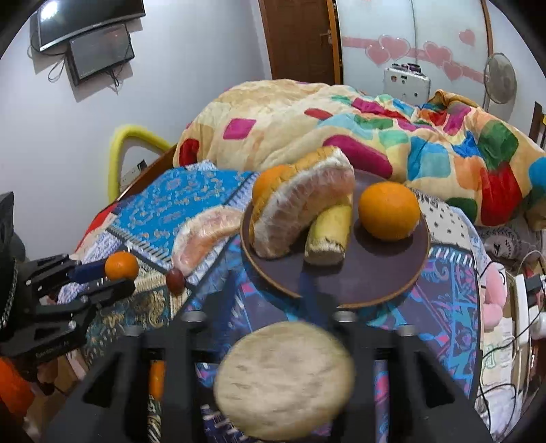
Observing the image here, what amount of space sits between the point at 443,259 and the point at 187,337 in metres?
0.229

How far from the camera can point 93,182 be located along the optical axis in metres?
0.872

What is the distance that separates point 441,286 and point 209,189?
322 mm

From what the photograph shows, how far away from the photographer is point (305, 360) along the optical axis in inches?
2.41

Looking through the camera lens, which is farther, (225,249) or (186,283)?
(225,249)

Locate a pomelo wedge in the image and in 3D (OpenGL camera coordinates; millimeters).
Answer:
(300, 208), at (27, 14, -168)

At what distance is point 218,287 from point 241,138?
0.448 metres

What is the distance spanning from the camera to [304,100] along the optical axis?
0.670 meters

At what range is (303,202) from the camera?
16.5cm

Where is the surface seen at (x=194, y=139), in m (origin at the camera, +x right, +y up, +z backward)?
(-0.247, 0.294, -0.643)

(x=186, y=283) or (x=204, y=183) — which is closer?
(x=186, y=283)

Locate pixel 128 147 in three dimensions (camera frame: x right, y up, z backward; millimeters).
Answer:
(-848, 483, -1026)

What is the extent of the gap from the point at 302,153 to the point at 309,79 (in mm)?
2360

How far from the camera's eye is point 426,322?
0.411ft

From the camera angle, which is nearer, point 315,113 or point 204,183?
point 204,183

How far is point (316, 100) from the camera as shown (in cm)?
64.7

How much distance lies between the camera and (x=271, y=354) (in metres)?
0.066

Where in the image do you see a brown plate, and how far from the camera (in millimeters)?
[375, 273], 163 millimeters

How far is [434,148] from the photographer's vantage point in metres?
0.372
